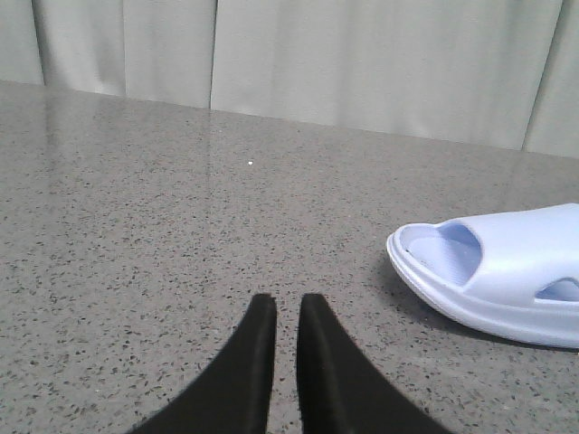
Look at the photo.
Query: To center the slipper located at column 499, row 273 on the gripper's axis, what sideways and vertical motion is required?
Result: 11.3 cm to the right / 4.9 cm down
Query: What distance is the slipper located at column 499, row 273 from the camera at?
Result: ~23.8 cm
